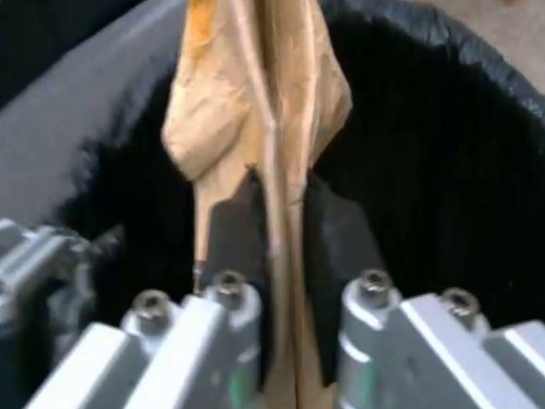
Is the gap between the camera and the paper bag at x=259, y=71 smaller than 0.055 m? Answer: No.
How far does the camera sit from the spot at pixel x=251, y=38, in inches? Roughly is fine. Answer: 5 in.
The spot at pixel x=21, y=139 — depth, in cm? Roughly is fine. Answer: 58 cm.
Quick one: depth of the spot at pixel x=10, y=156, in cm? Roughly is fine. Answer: 58 cm.
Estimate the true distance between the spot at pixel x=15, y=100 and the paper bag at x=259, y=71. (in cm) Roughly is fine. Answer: 59 cm.
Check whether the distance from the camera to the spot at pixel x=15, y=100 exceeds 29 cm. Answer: Yes.
